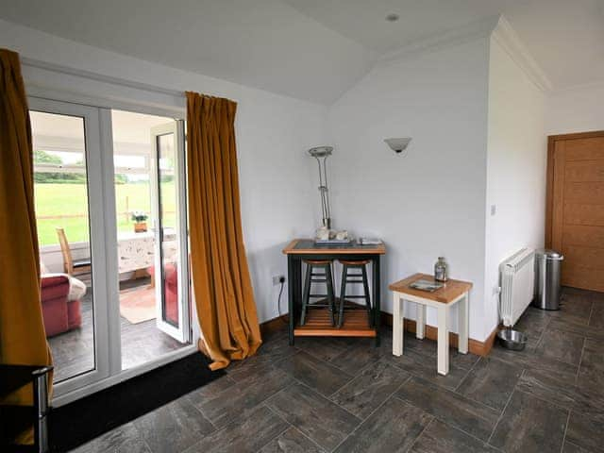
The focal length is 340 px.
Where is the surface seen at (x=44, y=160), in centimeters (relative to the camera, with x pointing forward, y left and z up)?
(218, 167, 43)

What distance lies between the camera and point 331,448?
1.86m

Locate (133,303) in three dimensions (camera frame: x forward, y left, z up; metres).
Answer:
(4.02, 2.01, -0.92)

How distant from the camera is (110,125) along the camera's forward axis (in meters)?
2.36

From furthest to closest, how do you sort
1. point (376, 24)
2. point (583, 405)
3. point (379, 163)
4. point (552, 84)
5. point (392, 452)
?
point (552, 84)
point (379, 163)
point (376, 24)
point (583, 405)
point (392, 452)

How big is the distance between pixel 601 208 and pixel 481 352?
2984 millimetres

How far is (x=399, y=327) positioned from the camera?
2838 mm

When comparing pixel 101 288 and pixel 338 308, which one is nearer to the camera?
pixel 101 288

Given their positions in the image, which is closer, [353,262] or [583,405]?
[583,405]

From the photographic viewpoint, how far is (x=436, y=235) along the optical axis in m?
3.07

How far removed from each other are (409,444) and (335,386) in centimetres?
67

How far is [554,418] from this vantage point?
206cm

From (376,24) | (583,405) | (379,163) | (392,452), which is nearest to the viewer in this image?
(392,452)

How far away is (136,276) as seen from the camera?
15.8 ft

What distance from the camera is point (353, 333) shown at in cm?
302

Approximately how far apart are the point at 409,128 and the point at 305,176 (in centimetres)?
117

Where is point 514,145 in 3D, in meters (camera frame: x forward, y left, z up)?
(3.32, -2.10, 0.80)

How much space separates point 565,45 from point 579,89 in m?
1.62

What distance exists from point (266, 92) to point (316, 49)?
623mm

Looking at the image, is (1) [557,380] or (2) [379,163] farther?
(2) [379,163]

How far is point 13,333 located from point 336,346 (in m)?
2.30

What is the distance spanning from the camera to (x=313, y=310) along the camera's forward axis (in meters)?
3.58

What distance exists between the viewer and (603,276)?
14.3 feet
